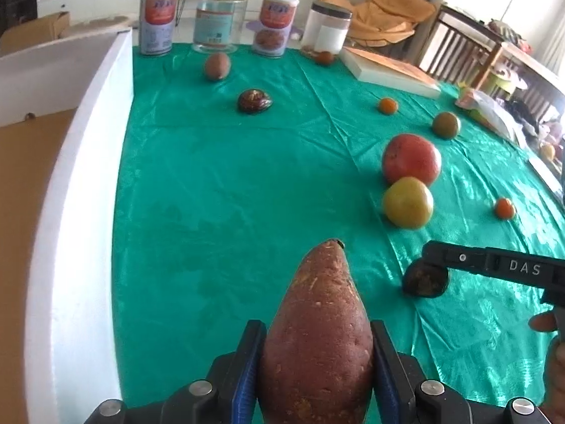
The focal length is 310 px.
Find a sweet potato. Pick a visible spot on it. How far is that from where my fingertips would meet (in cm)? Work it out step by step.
Where the fingertips would meet: at (313, 329), depth ~ 13.1 cm
Sweet potato: at (318, 359), depth ~ 9.1 cm
Ahead = object depth - fingertip depth = 9.1 - 13.1 = -4.0 cm
Right of the fingertips ~ 0.2 cm
Down from the fingertips ~ -0.1 cm
Distance = sqrt(ahead**2 + right**2 + down**2) = sqrt((-4.0)**2 + 0.2**2 + (-0.1)**2) = 4.0 cm
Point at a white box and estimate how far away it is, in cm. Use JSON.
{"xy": [76, 228], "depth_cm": 13.1}
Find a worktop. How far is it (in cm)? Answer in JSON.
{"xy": [227, 198], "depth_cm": 27.7}
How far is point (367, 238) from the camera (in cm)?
29.4
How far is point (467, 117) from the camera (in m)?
0.60
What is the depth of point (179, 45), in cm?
45.8
